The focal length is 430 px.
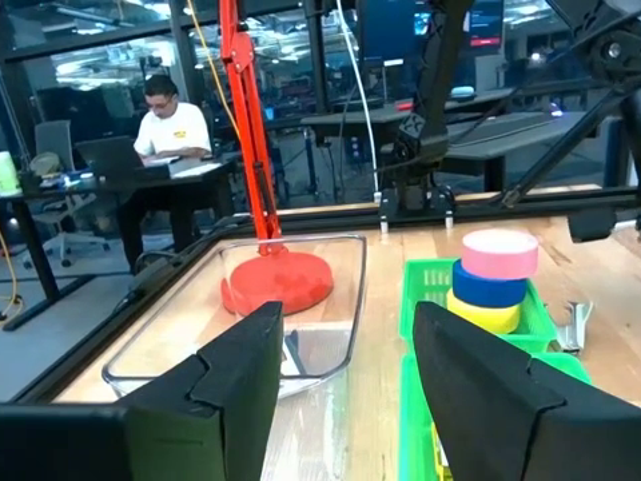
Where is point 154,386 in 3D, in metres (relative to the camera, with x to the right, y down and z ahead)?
(-0.024, 0.021, 0.062)

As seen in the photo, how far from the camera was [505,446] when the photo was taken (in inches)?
2.60

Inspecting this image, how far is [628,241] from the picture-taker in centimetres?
60.1

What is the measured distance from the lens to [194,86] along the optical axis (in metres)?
3.450

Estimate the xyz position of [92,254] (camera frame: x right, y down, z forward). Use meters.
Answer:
(-2.003, 0.124, 3.715)

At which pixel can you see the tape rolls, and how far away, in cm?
(498, 254), 36.5 cm

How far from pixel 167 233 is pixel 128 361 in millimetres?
3347

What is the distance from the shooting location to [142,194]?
8.480 feet

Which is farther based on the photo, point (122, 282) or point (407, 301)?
point (122, 282)

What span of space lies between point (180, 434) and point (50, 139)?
4.188m

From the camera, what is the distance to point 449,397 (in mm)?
85

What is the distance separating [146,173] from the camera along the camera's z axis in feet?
7.296

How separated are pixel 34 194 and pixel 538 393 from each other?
2.605m

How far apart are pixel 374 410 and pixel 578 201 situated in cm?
58.7

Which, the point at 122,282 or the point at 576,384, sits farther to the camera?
the point at 122,282

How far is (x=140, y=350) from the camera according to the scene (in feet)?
1.566

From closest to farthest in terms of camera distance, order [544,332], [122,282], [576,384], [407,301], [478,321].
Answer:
1. [576,384]
2. [544,332]
3. [478,321]
4. [407,301]
5. [122,282]

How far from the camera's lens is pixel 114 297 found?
285.0 centimetres
